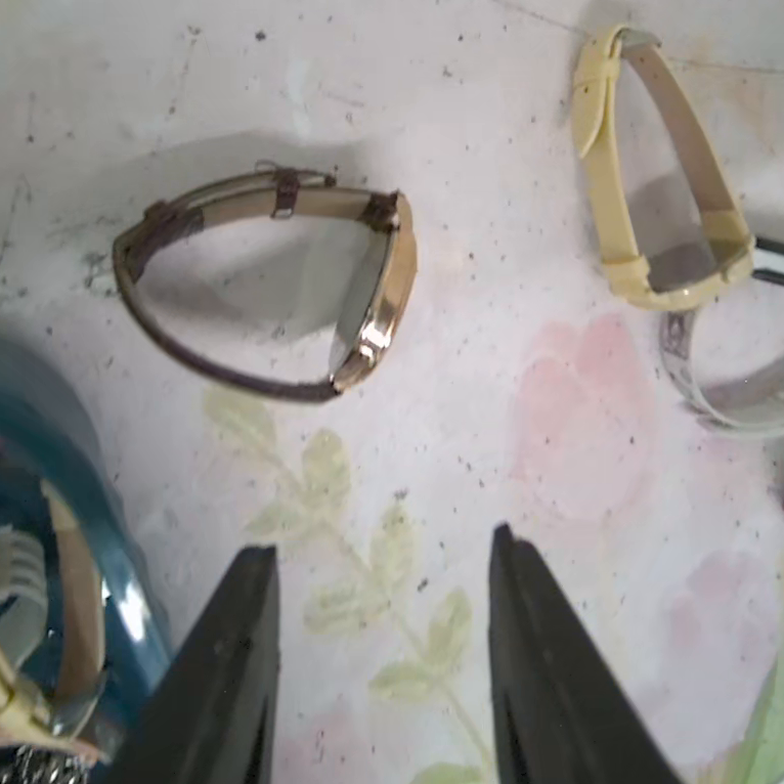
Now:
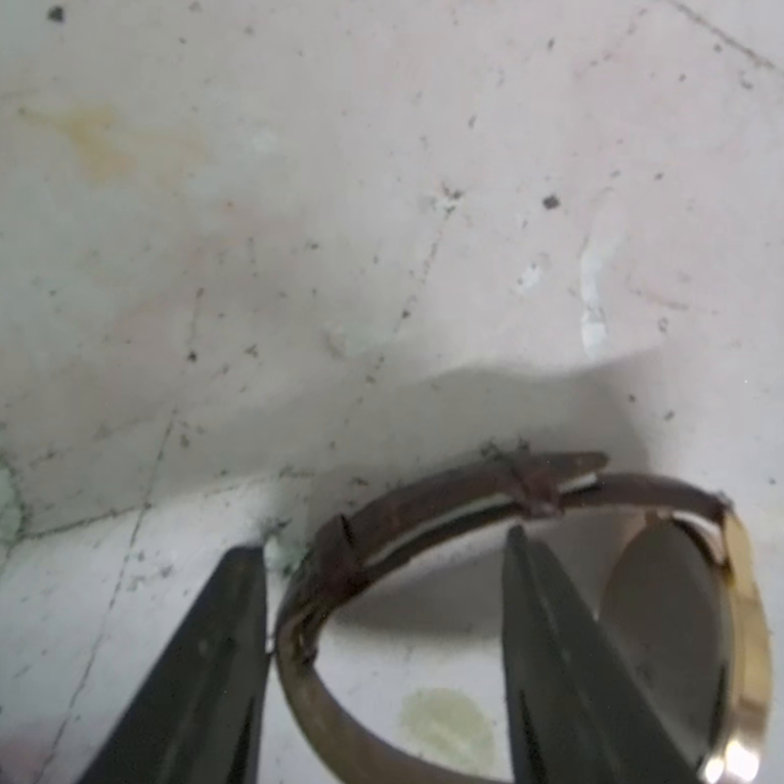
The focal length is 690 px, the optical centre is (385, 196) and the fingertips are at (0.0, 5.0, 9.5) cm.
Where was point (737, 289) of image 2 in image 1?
[396, 92]
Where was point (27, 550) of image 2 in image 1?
out of view
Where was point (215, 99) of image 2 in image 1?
out of view
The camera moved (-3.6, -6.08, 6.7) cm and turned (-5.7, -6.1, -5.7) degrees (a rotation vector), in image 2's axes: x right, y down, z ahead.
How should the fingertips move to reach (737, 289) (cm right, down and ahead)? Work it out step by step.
Same point in image 1: (396, 92)
Lens distortion: small
Without the rotation = (396, 92) rotated by (5.7, 6.1, 5.7) degrees = (485, 25)
Disparity in y = 25 - 289 = -264 px
Pixels from centre = 25 - 196 = -171 px
Depth = (focal length × move down - pixels from centre × move ahead) / disparity = (690 × (-6.08) - (-171) × 6.7) / (-264) = (-4195.2 - (-1145.7)) / (-264) = -3049.5 / (-264) = 11.6 cm
Right of the camera = (x - centre x) × depth / focal length = (737 - 385) × 11.6 / 690 = 5.9 cm
Down from the camera = (y - centre y) × depth / focal length = (289 - 196) × 11.6 / 690 = 1.6 cm
Offset = (right, down, depth) - fingertips = (5.9, 1.6, 11.6) - (0.0, 5.0, 9.5) = (5.9, -3.4, 2.1) cm
Between the fingers? no
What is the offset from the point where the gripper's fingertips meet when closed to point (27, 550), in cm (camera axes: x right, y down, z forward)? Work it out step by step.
Same point in image 1: out of view, so can't triangulate
Depth by eye ≈ 10.8 cm
Right of the camera ≈ -5.6 cm
Down from the camera ≈ 5.2 cm
Offset = (right, down, depth) - fingertips = (-5.6, 5.2, 10.8) - (0.0, 5.0, 9.5) = (-5.6, 0.2, 1.3) cm
Between the fingers? no
